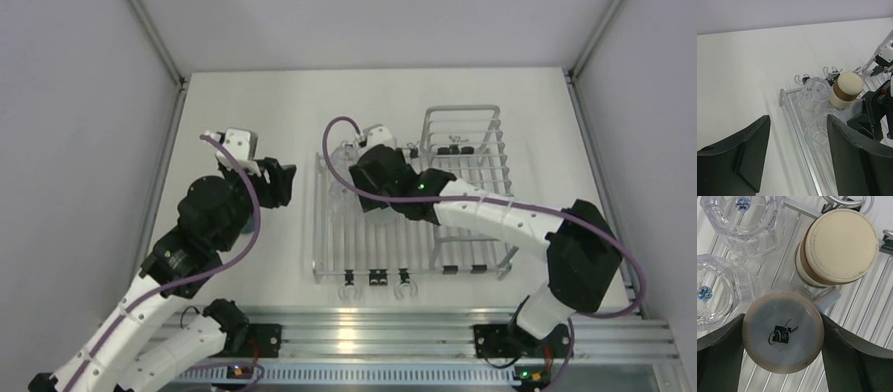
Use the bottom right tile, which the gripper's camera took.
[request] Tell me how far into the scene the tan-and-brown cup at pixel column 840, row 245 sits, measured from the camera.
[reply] Roughly 5.4 in
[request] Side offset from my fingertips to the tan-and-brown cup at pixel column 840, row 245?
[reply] Right: 2.0 in
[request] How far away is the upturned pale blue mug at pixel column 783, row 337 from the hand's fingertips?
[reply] Roughly 1.4 in
